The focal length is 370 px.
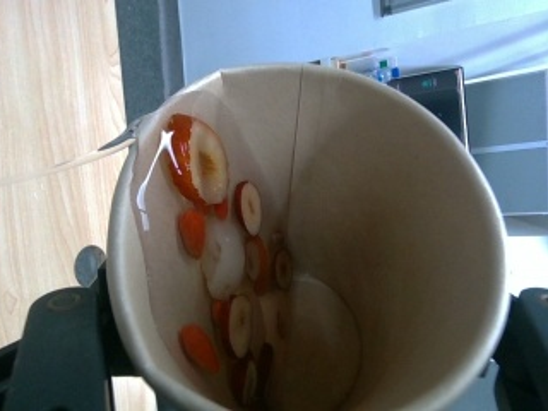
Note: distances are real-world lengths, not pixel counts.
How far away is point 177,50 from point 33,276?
1485 mm

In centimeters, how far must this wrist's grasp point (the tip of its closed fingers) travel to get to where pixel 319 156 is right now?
2.7

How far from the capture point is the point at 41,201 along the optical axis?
36.5 cm

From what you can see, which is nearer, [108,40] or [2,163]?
[2,163]

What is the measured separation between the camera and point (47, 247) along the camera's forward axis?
36.7cm

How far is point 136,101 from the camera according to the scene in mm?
1409

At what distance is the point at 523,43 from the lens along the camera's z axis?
1.429 metres

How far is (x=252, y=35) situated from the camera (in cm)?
149.6

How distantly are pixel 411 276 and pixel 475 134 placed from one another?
6.834 feet

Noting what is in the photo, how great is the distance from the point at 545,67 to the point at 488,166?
0.490m

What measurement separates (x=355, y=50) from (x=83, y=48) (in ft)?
3.754

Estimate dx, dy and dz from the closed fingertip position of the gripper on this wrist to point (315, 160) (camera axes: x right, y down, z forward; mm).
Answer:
(11, -21, 11)

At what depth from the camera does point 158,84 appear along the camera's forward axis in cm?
155.0

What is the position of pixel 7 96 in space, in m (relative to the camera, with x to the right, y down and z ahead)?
(-0.253, -0.103, 0.338)

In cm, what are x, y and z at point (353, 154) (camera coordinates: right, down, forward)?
(2.4, -1.5, 11.3)

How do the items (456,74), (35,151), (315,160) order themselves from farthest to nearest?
(456,74)
(35,151)
(315,160)

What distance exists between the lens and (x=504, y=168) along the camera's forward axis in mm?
1880

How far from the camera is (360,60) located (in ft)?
4.592

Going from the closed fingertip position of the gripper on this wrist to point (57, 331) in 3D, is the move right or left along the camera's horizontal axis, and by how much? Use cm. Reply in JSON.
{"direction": "left", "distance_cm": 3.9}

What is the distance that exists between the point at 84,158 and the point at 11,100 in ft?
0.320

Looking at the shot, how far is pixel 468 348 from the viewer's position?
0.067 metres

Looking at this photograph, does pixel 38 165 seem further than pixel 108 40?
No

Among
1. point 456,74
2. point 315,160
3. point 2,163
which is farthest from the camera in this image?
point 456,74

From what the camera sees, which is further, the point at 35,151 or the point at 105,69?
the point at 105,69

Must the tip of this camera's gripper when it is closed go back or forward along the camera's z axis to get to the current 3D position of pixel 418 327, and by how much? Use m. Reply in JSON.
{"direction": "back", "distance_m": 0.023}

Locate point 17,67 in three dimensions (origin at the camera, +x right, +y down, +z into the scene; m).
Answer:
(-0.251, -0.135, 0.349)

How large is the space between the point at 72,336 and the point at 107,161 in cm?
43.8
